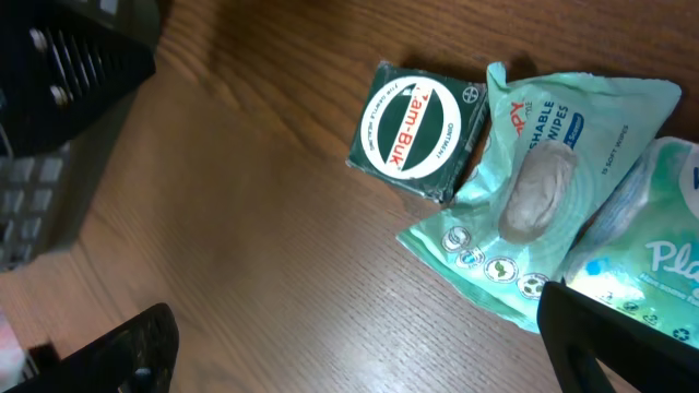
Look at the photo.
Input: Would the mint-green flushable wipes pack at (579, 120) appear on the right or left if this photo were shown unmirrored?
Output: right
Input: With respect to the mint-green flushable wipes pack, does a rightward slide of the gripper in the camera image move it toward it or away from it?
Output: toward it
